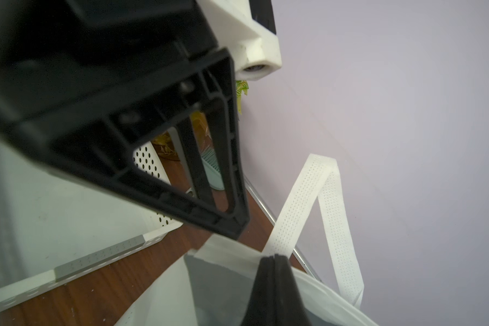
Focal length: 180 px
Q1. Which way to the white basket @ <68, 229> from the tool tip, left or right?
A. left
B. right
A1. A

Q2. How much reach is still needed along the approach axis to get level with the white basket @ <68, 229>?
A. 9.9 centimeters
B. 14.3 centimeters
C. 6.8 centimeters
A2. B

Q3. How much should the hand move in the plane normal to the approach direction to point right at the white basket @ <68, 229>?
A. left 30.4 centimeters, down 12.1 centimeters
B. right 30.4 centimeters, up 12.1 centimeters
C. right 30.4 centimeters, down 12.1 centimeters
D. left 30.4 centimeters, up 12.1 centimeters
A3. A

